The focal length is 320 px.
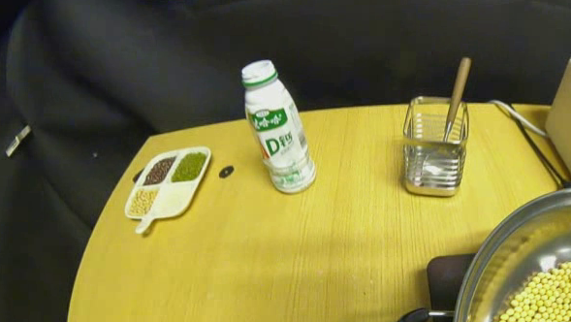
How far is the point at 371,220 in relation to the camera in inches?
14.36

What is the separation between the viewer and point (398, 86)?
0.59m

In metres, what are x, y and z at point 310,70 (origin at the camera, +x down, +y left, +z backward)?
(-0.205, -0.038, -0.605)

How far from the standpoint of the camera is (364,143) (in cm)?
49.7

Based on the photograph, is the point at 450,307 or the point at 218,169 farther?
the point at 218,169

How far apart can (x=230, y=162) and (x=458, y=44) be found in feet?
1.59

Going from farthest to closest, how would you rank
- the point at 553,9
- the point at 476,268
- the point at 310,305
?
1. the point at 553,9
2. the point at 310,305
3. the point at 476,268

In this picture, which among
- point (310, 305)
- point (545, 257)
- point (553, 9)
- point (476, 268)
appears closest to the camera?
point (476, 268)

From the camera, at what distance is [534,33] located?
0.41 m

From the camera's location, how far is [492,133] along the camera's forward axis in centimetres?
42.4

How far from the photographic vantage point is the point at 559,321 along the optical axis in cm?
14.1

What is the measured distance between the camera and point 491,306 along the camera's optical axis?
17.3 cm

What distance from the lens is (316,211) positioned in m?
0.41

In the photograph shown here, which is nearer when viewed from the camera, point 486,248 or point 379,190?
point 486,248

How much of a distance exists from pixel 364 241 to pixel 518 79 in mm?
513

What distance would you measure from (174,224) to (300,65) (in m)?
0.40

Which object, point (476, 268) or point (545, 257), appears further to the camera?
point (545, 257)

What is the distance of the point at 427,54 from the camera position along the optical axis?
522 millimetres

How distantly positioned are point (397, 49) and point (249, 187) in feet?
1.26

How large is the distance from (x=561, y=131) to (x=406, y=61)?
32.5cm

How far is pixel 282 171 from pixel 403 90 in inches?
13.56

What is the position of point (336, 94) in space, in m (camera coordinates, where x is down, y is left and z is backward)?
(-0.156, -0.098, -0.629)

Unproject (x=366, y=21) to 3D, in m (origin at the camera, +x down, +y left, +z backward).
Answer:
(-0.294, -0.121, -0.512)
